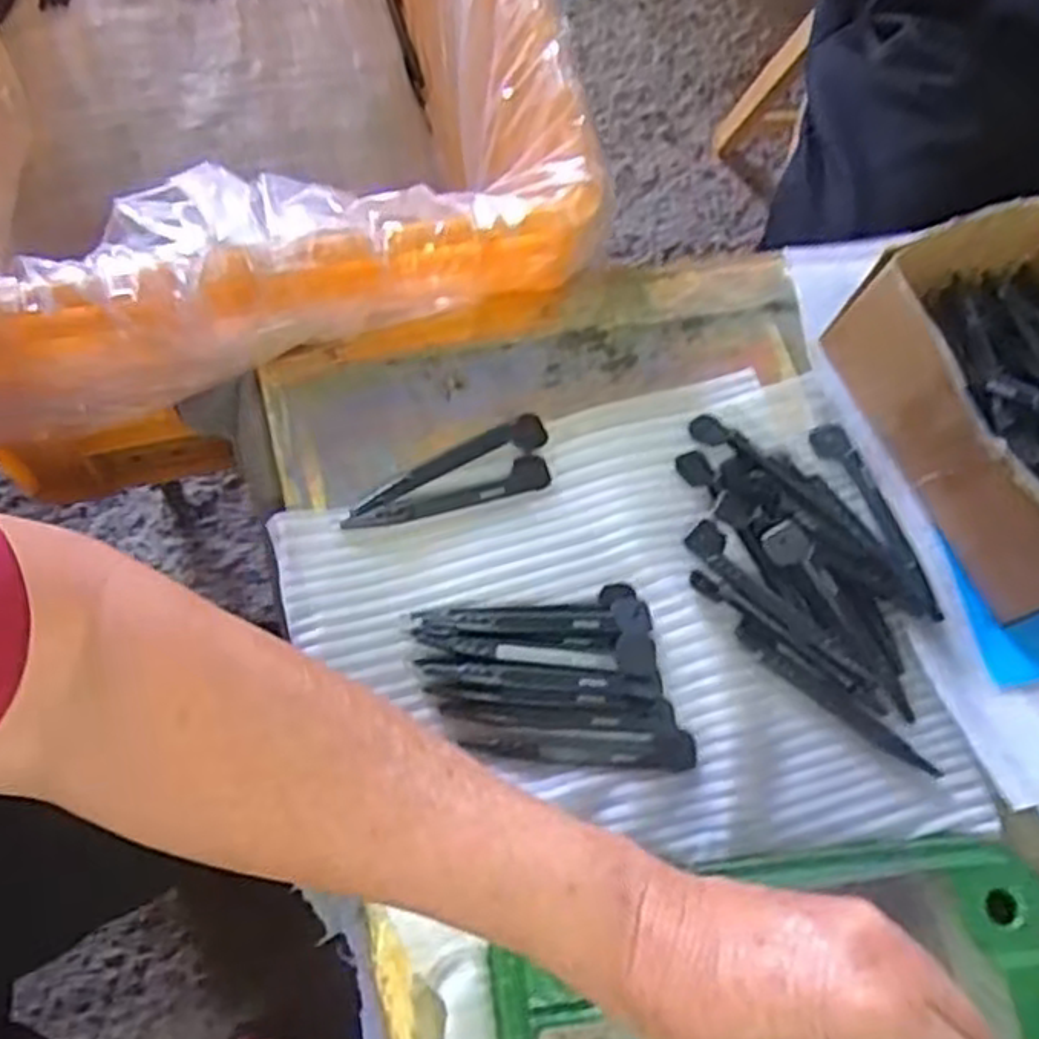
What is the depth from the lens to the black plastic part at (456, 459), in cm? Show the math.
Edges: (342, 529), (547, 441)
Actual span parallel to the image plane ~ 10.1 cm
Span in the image = sqrt((547 - 342)**2 + (529 - 441)**2) = 223 px
Focal length ~ 980 px
Depth = focal length * actual span / span in the image = 980 * 10.1 / 223 = 44.4 cm
